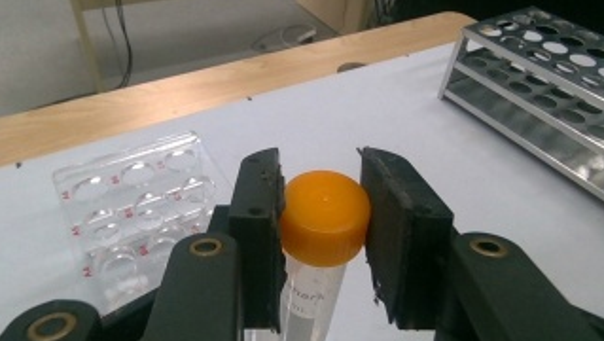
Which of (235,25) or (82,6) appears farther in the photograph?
(235,25)

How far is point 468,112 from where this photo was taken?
39.9cm

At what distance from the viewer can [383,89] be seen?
418 mm

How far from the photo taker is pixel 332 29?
6.718 feet

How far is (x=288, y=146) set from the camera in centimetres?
34.2

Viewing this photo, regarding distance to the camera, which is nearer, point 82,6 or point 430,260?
point 430,260

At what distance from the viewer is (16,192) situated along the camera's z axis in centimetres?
28.3

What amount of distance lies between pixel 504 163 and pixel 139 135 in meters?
0.304

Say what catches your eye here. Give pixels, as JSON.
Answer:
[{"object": "tube", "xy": [307, 317]}]

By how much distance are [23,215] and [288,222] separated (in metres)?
0.257

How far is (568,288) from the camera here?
26.5 cm

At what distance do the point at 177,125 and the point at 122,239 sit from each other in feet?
0.607

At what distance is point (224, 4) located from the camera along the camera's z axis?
86.75 inches

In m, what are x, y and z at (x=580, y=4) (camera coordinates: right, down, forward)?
(0.645, -0.384, 0.994)

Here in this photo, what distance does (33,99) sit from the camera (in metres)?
1.481

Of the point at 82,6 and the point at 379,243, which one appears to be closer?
the point at 379,243

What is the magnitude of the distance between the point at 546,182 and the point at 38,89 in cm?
172.3

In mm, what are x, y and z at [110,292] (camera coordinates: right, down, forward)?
(-78, 50, 162)
